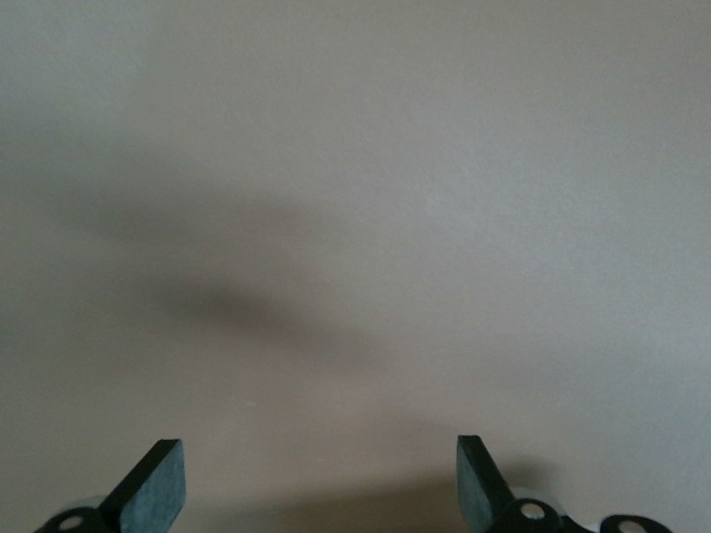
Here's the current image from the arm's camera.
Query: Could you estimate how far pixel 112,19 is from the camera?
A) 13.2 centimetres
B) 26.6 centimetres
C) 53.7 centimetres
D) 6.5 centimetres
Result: B) 26.6 centimetres
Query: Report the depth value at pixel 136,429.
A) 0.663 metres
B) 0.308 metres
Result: B) 0.308 metres
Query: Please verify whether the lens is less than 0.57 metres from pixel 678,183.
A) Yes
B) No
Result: A) Yes
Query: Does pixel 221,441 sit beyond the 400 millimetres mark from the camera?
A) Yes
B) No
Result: B) No
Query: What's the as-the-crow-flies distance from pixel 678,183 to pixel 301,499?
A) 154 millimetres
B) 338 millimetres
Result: B) 338 millimetres
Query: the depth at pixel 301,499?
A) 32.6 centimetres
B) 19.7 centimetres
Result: A) 32.6 centimetres
